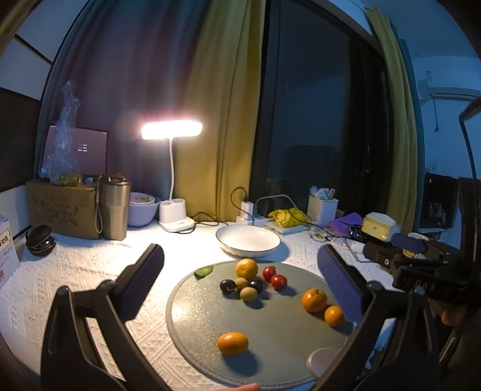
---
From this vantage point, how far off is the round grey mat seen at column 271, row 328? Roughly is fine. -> 21 cm
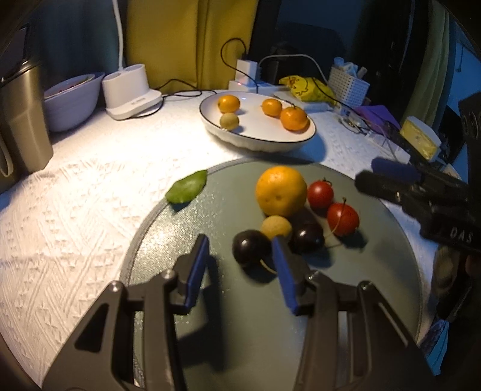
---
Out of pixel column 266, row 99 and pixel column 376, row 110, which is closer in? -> Pixel column 266, row 99
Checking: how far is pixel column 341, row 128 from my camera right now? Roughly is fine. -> 34 cm
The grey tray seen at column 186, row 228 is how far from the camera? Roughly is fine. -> 14 cm
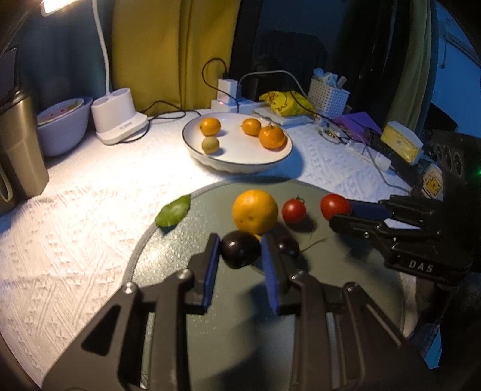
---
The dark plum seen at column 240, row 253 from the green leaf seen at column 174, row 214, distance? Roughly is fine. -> 10 cm
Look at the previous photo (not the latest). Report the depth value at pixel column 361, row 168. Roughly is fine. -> 25 cm
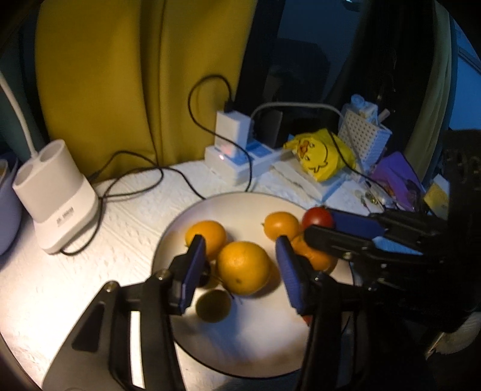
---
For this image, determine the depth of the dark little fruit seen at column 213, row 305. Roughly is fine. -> 11 cm
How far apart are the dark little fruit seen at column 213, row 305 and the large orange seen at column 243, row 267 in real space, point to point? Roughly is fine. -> 4 cm
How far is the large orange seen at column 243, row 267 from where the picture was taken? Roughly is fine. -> 12 cm
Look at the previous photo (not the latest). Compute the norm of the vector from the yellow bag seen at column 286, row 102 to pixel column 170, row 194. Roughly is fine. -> 33 cm
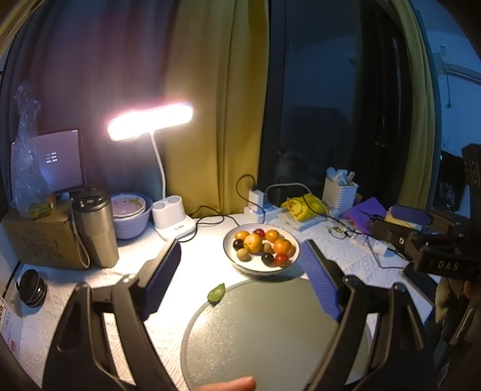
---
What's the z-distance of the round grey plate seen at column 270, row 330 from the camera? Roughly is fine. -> 23 cm
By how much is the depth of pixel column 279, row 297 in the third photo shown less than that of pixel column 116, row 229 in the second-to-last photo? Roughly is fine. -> 10 cm
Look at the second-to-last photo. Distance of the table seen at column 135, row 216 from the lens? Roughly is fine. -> 18 cm
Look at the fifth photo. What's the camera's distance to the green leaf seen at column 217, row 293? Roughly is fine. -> 30 cm
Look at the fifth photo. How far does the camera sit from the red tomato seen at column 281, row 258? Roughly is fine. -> 37 cm
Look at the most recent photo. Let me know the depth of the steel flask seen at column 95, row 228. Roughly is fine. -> 26 cm
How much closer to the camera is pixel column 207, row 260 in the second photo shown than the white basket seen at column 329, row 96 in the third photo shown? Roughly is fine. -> 29 cm
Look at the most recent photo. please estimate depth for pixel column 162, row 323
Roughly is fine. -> 22 cm
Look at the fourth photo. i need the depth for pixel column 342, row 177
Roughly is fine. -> 28 cm
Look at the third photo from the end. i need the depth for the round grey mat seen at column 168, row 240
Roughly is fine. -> 16 cm
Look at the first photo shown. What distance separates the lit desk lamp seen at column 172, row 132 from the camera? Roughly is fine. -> 42 cm
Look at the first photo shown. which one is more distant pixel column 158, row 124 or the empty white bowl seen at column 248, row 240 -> The empty white bowl seen at column 248, row 240
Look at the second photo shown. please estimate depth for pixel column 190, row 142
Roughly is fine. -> 23 cm
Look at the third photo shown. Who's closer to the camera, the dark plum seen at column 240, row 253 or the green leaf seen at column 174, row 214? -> The dark plum
